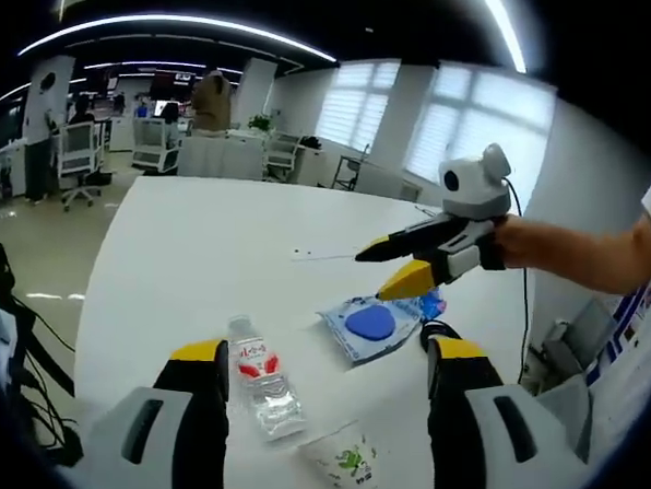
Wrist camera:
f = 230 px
Q1. Order the blue pouch at column 371, row 325 and the flat white power strip at column 322, row 254 by distance to the camera: which is closest?
A1. blue pouch

Q2. What's the range from the camera to pixel column 406, row 346 in centimeters? Number only.
A2. 38

Q3. How far off is the white table at column 191, row 232 from whoever took this picture in centimeters? Number only.
A3. 49

Q4. What's the camera depth reading for pixel column 397, row 194 in centimeters? Number only.
A4. 195

Q5. Estimate how far from the lens pixel column 367, row 155 is. (in centimeters) Number only.
A5. 336

Q6. in the picture how much farther away pixel column 284, row 101 is than pixel column 461, row 146
(in centimeters) Number only.
A6. 309

Q7. Which has the larger distance to the camera, pixel column 426, row 358 or pixel column 385, row 70?
A7. pixel column 385, row 70

